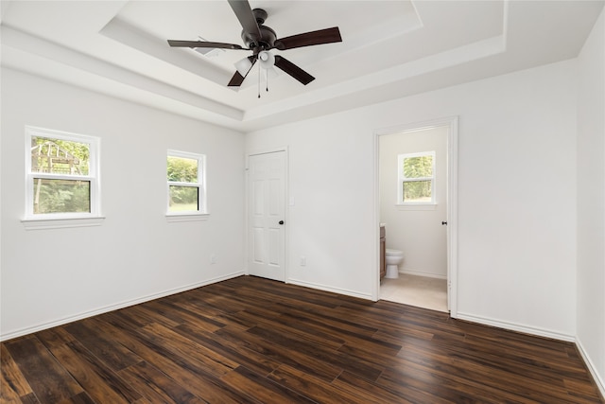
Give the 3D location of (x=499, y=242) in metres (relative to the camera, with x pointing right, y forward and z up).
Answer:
(1.98, 2.89, -0.41)

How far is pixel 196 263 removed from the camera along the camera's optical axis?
4.32m

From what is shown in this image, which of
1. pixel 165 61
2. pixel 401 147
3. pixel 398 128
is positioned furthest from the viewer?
pixel 401 147

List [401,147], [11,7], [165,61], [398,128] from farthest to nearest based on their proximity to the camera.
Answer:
1. [401,147]
2. [398,128]
3. [165,61]
4. [11,7]

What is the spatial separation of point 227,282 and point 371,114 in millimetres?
3322

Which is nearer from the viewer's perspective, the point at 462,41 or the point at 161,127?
the point at 462,41

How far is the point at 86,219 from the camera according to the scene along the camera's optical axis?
10.5 ft

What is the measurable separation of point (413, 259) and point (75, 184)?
4.97 meters

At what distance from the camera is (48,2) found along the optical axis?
202 centimetres

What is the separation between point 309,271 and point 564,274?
2.86m

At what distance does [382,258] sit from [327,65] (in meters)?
2.93

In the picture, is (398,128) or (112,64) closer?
(112,64)

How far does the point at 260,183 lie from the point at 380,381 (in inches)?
140

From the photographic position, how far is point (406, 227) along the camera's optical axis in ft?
16.8

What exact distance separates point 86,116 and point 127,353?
253 centimetres

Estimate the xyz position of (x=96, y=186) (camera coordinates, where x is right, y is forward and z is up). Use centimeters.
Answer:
(-237, 332, 17)

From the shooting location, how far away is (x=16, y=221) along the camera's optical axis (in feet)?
8.97

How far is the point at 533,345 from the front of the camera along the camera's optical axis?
8.20ft

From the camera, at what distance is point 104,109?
3344mm

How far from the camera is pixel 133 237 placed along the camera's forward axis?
362cm

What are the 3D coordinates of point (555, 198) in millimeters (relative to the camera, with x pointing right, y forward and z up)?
(2306, 2625, 34)

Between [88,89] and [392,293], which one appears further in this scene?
[392,293]

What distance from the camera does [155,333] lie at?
2799 millimetres
